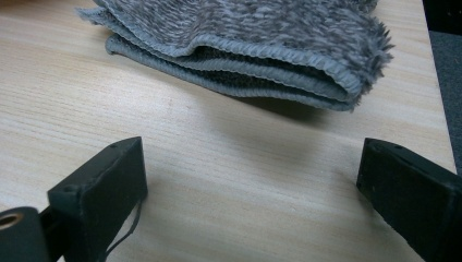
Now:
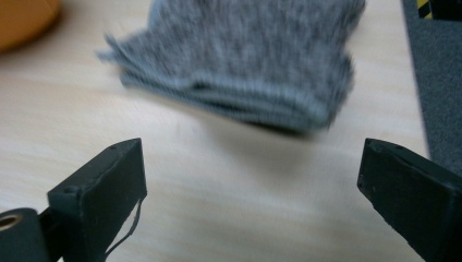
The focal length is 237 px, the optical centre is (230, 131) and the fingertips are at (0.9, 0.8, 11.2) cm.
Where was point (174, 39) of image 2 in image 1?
[171, 1]
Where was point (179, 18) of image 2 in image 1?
out of view
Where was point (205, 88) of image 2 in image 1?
[206, 56]
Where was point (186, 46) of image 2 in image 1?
[185, 8]
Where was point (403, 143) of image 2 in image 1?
[425, 136]
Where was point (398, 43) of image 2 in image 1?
[417, 30]
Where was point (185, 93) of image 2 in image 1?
[181, 63]
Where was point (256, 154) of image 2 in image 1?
[260, 139]
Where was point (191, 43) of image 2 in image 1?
[190, 5]
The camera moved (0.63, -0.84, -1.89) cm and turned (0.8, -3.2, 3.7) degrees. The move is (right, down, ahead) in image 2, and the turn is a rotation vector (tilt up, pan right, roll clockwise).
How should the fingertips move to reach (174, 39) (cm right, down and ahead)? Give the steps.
Same point in image 1: (171, 1)
Lens distortion: small
Corrected for the turn = (171, 1) rotated by (-0.8, 3.2, -3.7) degrees = (177, 10)
Shift in y = 10 - 39 = -29 px
Pixels from centre = 10 - 131 = -121 px
Depth = (focal length * move down - pixels from centre * move ahead) / shift = (237 * (-0.84) - (-121) * (-1.89)) / (-29) = (-199.08 - 228.69) / (-29) = -427.77 / (-29) = 14.8 cm
Right of the camera = (x - centre x) * depth / focal length = (174 - 230) * 14.8 / 237 = -3.5 cm
Down from the camera = (y - centre y) * depth / focal length = (39 - 131) * 14.8 / 237 = -5.7 cm
From the fingertips = (right, down, depth) - fingertips = (-3.5, -5.7, 14.8) - (0.9, 0.8, 11.2) = (-4.4, -6.5, 3.6) cm
Would the fingertips close on that exact spot? no
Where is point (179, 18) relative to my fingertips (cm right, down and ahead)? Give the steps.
Same point in image 1: out of view, so can't triangulate
Depth ~ 16.2 cm
Right of the camera = (x - centre x) * depth / focal length = (179 - 230) * 16.2 / 237 = -3.5 cm
Down from the camera = (y - centre y) * depth / focal length = (18 - 131) * 16.2 / 237 = -7.7 cm
From the fingertips = (right, down, depth) - fingertips = (-3.5, -7.7, 16.2) - (0.9, 0.8, 11.2) = (-4.4, -8.5, 5.0) cm
Would the fingertips close on that exact spot? no
